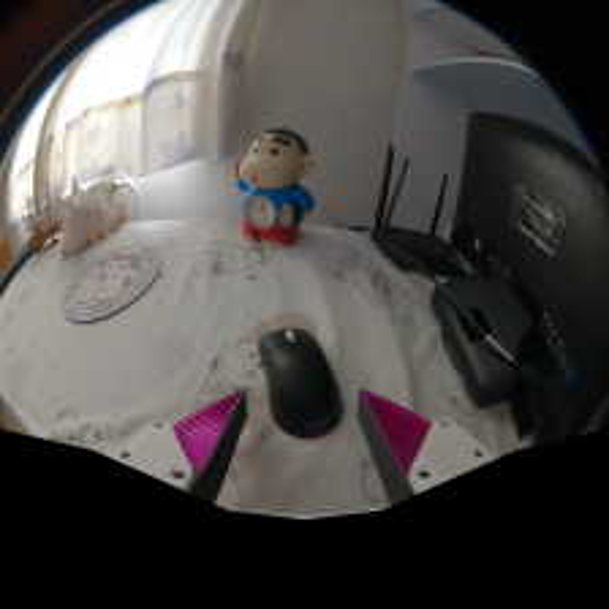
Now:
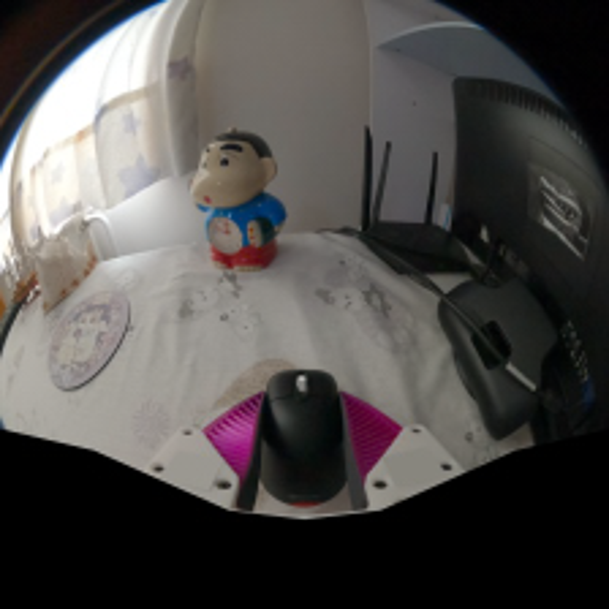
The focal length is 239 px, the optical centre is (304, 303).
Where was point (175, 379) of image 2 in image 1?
[203, 318]
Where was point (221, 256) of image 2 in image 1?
[252, 231]
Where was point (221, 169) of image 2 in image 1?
[270, 157]
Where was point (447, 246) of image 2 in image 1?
[446, 254]
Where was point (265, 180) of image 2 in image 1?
[302, 173]
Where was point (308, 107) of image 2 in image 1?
[341, 118]
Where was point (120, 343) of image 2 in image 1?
[150, 287]
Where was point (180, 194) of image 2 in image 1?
[215, 175]
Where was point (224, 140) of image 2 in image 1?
[274, 133]
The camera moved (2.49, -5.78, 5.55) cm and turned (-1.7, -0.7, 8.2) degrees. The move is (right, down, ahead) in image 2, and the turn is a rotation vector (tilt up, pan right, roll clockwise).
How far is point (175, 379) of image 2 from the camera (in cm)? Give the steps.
Same point in image 1: (203, 318)
Lens distortion: too large to triangulate
Depth by eye ≈ 23.1 cm
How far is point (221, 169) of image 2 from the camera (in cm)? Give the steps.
Same point in image 1: (270, 157)
Lens distortion: too large to triangulate
Depth by eye ≈ 26.2 cm
